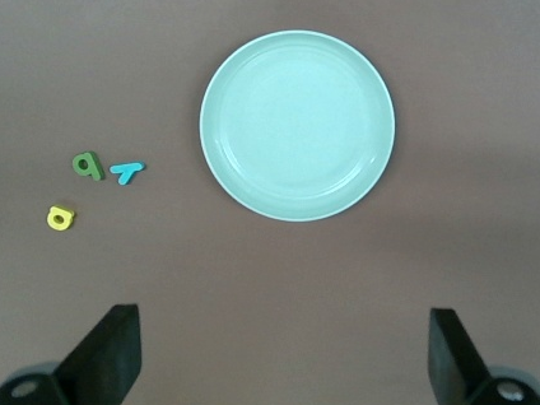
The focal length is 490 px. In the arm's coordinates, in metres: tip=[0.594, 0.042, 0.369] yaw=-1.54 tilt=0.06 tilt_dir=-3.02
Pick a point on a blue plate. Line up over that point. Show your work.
Blue plate: pixel (297, 115)
Spot straight below the gripper: (305, 135)
Gap right in the picture ~ -0.008 m
Gap up in the picture ~ 0.021 m
Picture right, in the arm's axes = (cos(yaw), sin(yaw)) = (cos(-1.54), sin(-1.54)) = (0.031, -1.000)
Picture up, in the arm's axes = (-sin(yaw), cos(yaw)) = (1.000, 0.031)
Move = gap right * picture right + gap up * picture up = -0.008 * (0.031, -1.000) + 0.021 * (1.000, 0.031) = (0.021, 0.009) m
New position = tip + move = (0.594, 0.042) + (0.021, 0.009) = (0.615, 0.051) m
Distance to move = sqrt(0.021**2 + 0.009**2) = 0.023 m
Lined up to begin with (within 0.02 m)? 0.023 >= 0.02, so no
